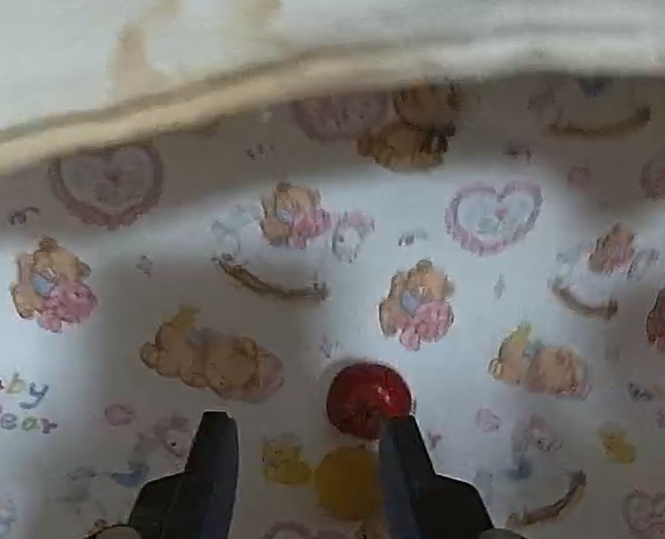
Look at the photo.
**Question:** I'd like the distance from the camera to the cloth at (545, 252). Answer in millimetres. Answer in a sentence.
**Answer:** The cloth at (545, 252) has a depth from the camera of 220mm.

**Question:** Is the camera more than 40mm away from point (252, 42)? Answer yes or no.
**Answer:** yes

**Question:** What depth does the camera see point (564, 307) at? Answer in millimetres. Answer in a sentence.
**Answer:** The distance between the camera and point (564, 307) comes out to 235mm.

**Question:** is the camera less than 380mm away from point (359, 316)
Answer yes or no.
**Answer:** yes

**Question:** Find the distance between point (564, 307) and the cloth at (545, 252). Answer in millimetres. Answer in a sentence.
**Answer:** A straight line from point (564, 307) to the cloth at (545, 252) would be 31mm long.

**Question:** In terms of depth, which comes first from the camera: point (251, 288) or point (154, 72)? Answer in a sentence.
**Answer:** Of the two, point (251, 288) and point (154, 72), the one nearest the camera is point (154, 72).

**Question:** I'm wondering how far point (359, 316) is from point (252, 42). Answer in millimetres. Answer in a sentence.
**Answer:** Point (252, 42) and point (359, 316) are 139mm apart.

